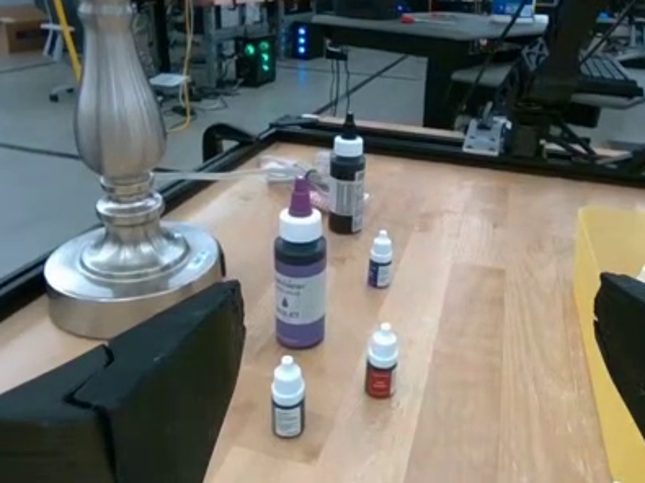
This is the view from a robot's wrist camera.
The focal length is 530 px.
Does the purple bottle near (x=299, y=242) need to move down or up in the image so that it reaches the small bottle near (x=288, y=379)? Down.
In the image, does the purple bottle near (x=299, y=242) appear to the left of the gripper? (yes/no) Yes.
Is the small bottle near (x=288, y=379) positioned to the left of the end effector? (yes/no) Yes.
